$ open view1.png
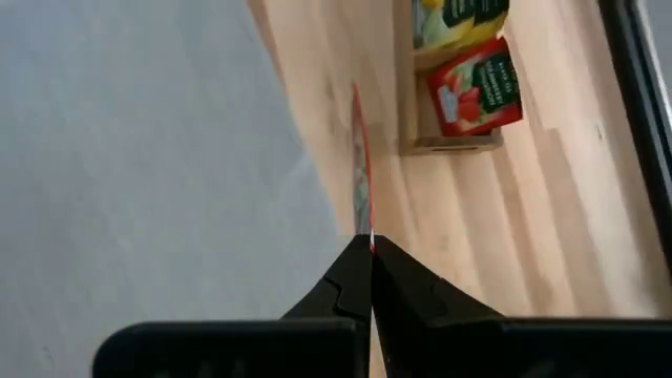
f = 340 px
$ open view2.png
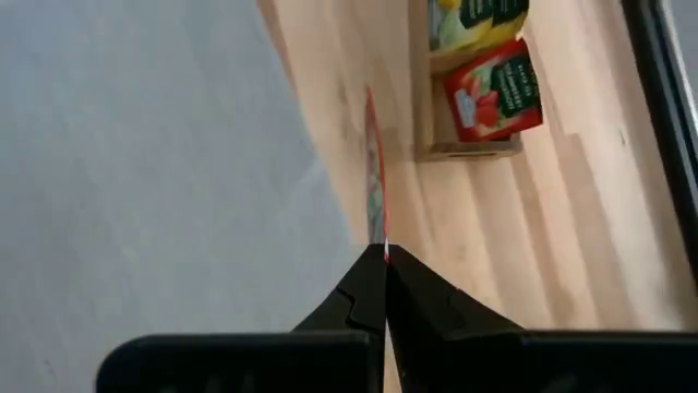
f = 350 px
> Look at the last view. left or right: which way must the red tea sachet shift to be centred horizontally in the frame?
left
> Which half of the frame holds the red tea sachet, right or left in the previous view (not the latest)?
right
